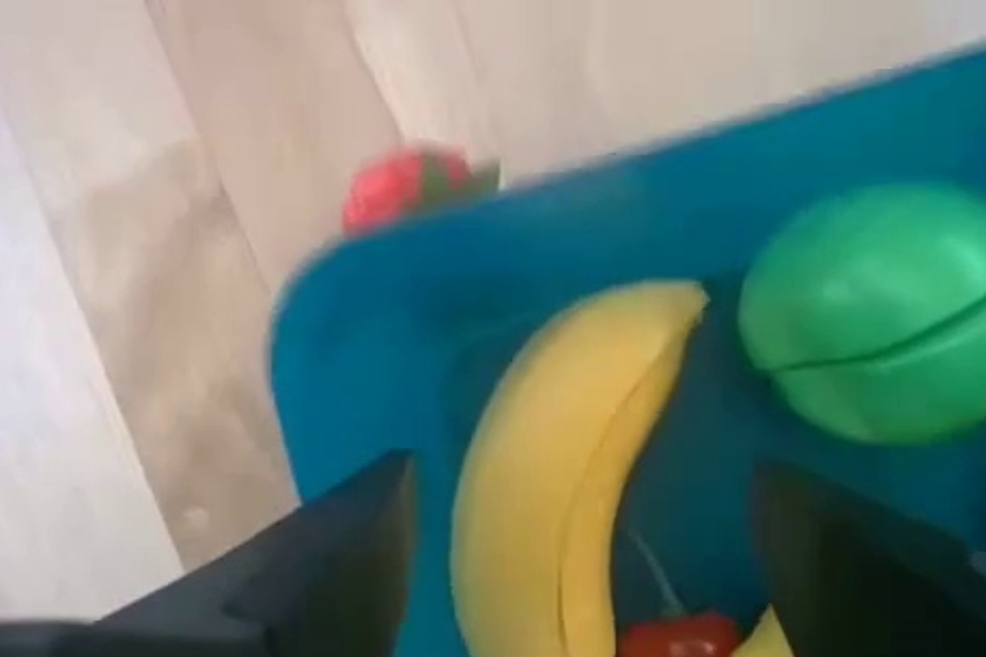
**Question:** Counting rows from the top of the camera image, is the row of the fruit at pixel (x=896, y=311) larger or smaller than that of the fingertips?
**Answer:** smaller

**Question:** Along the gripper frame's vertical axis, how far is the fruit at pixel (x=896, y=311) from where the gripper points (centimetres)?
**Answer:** 2.5 cm up

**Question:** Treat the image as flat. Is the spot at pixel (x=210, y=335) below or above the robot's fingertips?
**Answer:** above

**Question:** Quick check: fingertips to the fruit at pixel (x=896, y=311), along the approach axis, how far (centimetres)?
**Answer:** 2.1 cm

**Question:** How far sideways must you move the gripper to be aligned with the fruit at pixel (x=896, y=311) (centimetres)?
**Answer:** 5.6 cm to the right

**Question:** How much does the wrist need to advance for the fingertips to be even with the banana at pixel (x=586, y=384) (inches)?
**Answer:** 0.9 in

